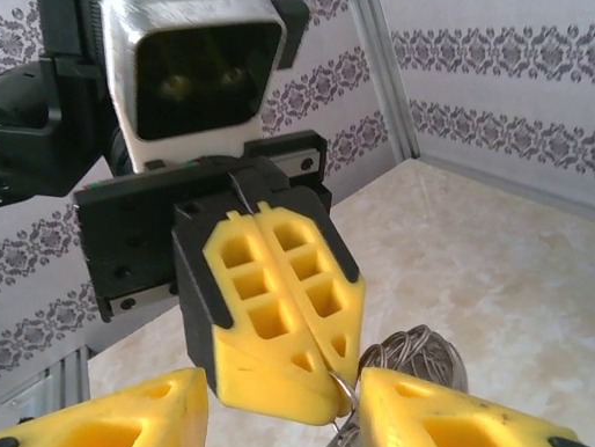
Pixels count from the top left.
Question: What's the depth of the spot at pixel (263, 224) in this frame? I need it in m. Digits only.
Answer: 0.147

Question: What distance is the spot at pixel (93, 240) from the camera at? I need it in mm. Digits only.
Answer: 147

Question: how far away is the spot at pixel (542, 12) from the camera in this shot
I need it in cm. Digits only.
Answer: 55.6

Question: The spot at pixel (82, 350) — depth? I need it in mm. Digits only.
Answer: 792

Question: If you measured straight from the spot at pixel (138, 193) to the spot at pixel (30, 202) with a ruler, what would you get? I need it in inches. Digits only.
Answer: 25.5

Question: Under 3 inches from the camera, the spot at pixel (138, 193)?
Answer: no

